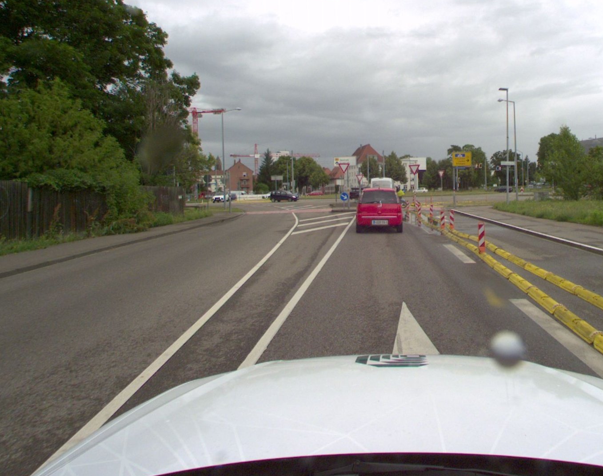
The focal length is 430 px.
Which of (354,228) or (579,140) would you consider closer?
(354,228)

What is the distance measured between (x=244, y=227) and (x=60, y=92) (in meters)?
9.42

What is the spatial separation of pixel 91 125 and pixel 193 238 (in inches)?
359

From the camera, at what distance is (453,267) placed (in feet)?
25.7

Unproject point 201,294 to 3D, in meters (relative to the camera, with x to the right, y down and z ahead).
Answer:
(-1.43, 0.81, 7.11)

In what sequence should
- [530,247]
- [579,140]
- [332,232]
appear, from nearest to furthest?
1. [530,247]
2. [332,232]
3. [579,140]

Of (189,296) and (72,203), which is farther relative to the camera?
(72,203)

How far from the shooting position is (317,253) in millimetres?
10400

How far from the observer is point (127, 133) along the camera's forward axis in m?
27.8

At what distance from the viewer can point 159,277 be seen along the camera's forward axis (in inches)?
355

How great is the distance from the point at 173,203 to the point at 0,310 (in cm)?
2038

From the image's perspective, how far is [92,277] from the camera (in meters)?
9.48

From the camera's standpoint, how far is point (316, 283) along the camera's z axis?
7.22m

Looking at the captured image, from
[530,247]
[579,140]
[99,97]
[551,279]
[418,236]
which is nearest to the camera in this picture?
[551,279]

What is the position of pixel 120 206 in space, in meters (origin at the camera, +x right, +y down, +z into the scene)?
(-7.43, -1.45, 20.29)

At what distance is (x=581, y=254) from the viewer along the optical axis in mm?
8604

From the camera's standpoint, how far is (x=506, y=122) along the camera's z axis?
26.6 m

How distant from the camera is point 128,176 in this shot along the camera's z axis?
67.5 feet

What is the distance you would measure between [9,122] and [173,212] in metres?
9.69

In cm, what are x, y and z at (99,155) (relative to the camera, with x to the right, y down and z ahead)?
(-905, -388, 2193)

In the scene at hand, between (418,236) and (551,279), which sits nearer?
(551,279)

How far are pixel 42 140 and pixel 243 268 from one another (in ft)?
47.2

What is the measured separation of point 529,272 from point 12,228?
14.5m
